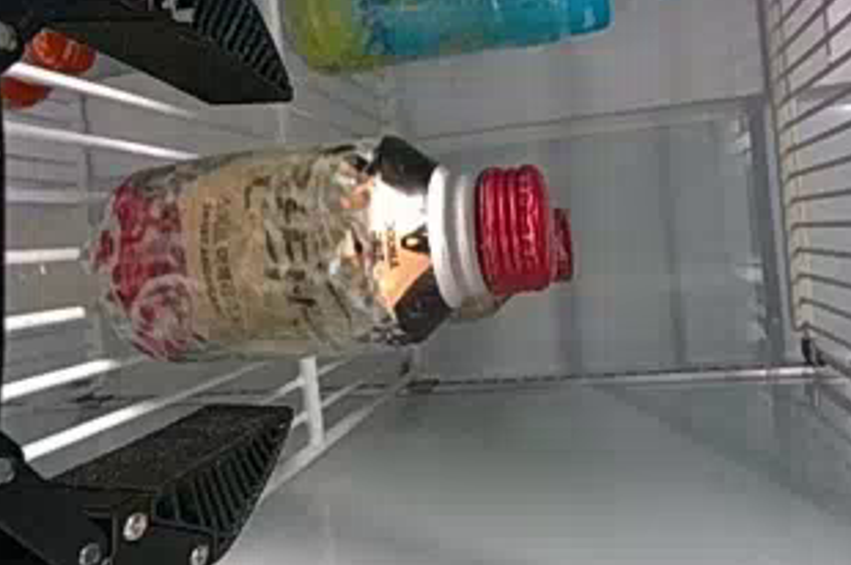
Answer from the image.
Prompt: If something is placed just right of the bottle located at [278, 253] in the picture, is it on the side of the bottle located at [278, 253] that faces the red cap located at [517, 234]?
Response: yes

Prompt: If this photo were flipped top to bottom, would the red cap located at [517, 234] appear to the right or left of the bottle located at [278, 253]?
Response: right

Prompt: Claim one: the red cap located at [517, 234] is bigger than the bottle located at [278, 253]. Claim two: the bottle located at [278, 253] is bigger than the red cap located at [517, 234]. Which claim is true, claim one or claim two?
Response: claim two

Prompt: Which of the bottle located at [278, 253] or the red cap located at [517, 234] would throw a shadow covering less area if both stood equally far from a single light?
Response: the red cap

